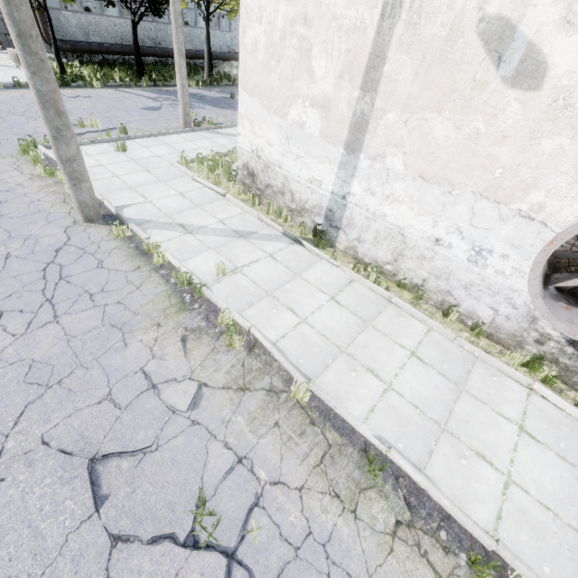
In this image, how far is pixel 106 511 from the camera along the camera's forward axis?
10.8 ft

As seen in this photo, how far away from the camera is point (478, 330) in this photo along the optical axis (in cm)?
622

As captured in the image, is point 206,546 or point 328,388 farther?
point 328,388

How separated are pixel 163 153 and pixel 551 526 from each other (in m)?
13.9

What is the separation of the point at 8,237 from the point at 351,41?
8392mm

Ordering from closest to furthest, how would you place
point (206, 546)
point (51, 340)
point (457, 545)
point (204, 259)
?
point (206, 546)
point (457, 545)
point (51, 340)
point (204, 259)

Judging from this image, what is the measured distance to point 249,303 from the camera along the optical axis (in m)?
6.07

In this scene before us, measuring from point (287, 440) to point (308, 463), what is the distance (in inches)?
16.3

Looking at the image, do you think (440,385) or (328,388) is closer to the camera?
(328,388)

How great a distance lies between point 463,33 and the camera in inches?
176

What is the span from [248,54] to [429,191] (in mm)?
5632

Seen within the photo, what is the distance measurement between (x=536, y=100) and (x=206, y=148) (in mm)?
11160

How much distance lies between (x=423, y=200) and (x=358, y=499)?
5391 millimetres

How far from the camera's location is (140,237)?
23.5 feet

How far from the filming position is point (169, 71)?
23.1 meters

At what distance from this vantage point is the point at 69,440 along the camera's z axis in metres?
3.82

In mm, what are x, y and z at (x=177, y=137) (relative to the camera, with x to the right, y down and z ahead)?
(-4894, -6637, 12680)

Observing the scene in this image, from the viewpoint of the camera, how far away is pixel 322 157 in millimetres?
7070

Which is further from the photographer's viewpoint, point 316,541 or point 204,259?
point 204,259

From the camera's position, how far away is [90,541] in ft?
10.3

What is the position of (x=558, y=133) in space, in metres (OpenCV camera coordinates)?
(3.98, -2.30, 4.27)

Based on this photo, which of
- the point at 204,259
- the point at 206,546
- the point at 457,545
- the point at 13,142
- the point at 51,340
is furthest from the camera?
the point at 13,142

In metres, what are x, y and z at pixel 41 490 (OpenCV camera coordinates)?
(-2.86, 2.34, 3.35)
